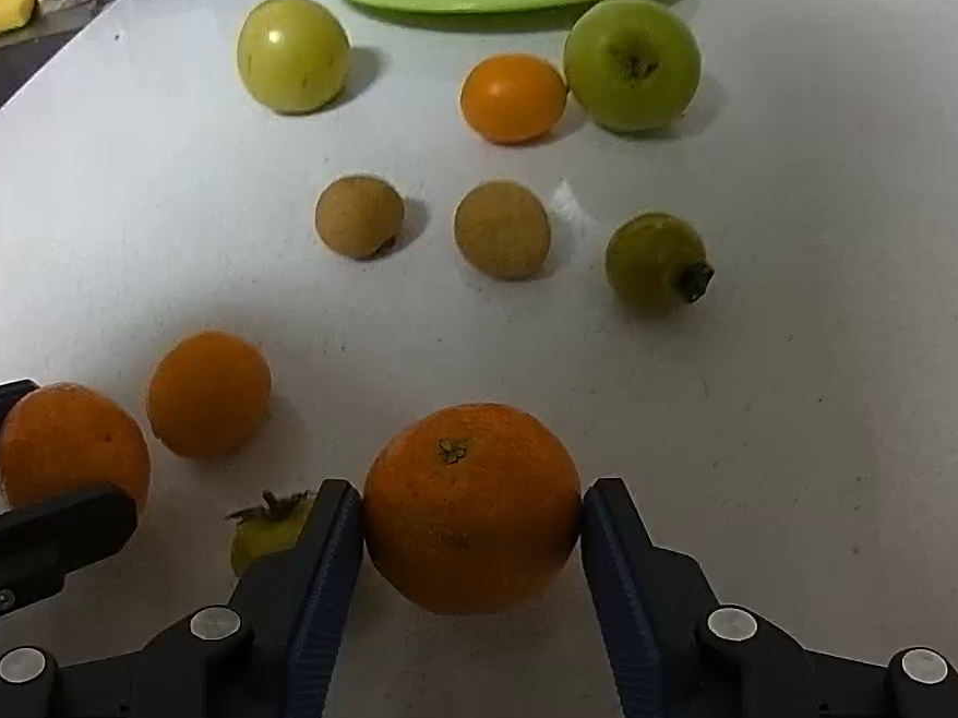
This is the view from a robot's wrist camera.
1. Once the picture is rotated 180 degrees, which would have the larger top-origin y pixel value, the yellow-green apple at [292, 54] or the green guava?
the yellow-green apple
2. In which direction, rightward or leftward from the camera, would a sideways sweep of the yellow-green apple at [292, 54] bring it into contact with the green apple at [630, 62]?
rightward
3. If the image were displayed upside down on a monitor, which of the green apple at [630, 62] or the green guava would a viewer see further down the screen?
the green apple
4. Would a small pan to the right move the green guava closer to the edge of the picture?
no
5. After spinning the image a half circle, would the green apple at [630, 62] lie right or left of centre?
left
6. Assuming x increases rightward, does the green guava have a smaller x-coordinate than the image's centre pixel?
no
